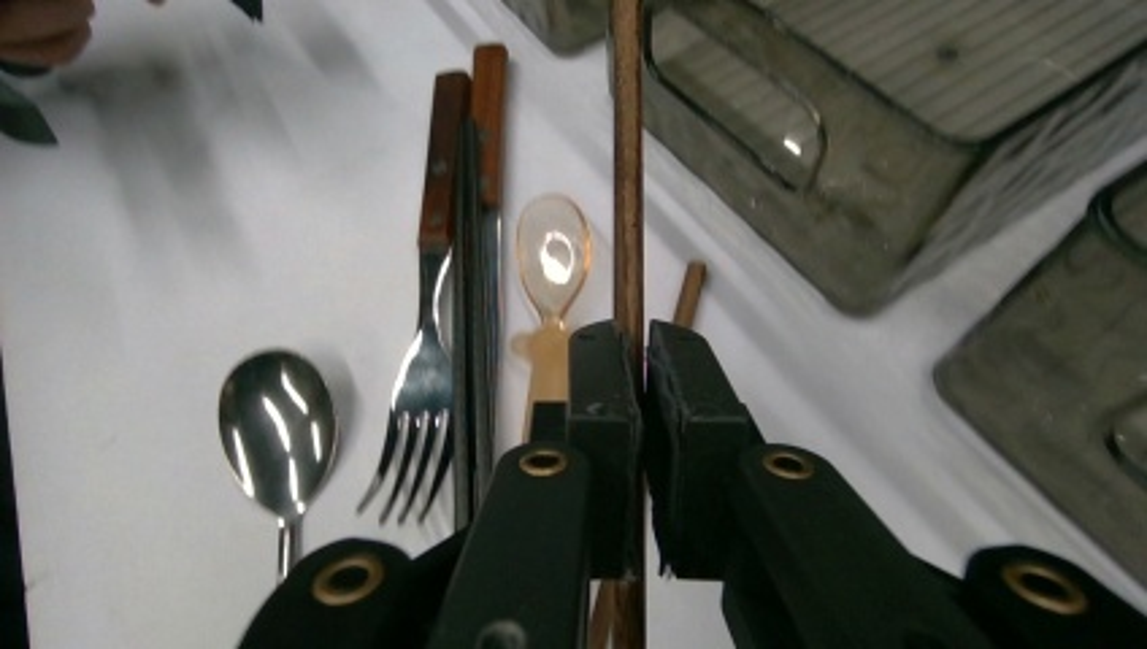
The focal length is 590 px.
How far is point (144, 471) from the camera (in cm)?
19.3
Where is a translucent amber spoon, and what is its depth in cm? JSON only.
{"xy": [555, 242], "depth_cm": 22.2}
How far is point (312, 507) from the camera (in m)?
0.181
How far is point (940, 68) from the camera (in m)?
0.247
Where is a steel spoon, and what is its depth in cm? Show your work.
Location: (277, 406)
Edge pixels: (239, 478), (336, 436)
Span in pixels = √((336 - 239)² + (478 - 436)²) = 106 px
Actual span ≈ 3.1 cm
Depth = focal length × actual span / span in pixels = 590 × 3.1 / 106 = 17.3 cm
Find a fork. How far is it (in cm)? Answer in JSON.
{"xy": [420, 423], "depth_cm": 18.9}
